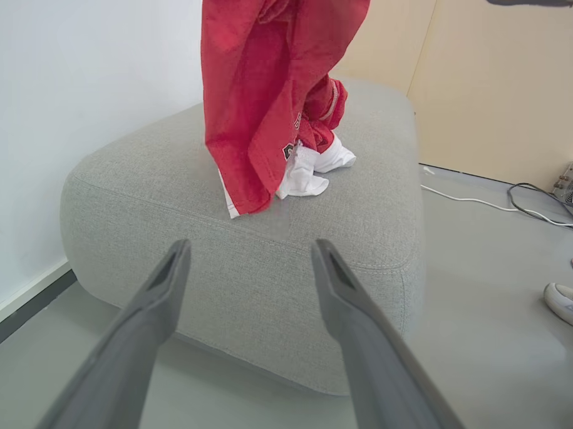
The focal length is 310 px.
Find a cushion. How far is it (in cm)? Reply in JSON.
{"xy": [286, 300], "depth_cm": 36.6}
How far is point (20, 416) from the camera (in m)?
0.46
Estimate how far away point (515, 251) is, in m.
0.91
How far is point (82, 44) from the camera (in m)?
0.53
